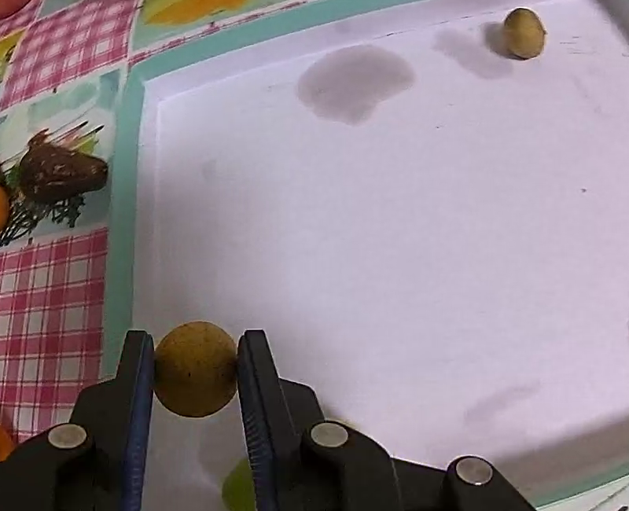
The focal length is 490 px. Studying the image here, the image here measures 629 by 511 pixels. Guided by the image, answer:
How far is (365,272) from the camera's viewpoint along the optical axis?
0.195m

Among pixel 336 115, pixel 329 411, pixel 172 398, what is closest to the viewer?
pixel 172 398

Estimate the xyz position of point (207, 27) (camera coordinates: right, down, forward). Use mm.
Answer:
(-62, -142, 272)

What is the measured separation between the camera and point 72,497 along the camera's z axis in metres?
0.062

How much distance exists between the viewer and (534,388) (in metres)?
0.165

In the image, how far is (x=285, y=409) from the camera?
89 mm

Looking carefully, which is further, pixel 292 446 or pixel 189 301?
pixel 189 301

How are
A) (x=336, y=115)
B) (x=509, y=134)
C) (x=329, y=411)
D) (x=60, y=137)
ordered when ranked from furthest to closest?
(x=60, y=137), (x=336, y=115), (x=509, y=134), (x=329, y=411)

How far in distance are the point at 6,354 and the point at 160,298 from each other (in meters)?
0.100

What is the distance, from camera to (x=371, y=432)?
17.1 cm

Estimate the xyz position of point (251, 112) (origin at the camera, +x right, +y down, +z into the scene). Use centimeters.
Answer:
(-3.1, -7.3, 23.9)

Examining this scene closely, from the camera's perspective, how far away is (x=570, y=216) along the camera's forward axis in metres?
0.185

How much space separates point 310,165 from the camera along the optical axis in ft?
0.721

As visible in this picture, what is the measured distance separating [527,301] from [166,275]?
0.157 meters

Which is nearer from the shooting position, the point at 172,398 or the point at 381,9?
the point at 172,398

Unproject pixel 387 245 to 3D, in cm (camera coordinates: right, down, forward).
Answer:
(3.0, -0.4, 19.8)

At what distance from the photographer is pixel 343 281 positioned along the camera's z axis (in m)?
0.196

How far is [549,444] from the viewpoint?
15.6cm

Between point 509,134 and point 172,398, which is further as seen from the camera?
point 509,134

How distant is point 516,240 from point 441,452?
8.7 centimetres

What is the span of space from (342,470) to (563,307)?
13.8 centimetres

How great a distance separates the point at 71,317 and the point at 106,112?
0.134 m

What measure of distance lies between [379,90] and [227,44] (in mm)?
83
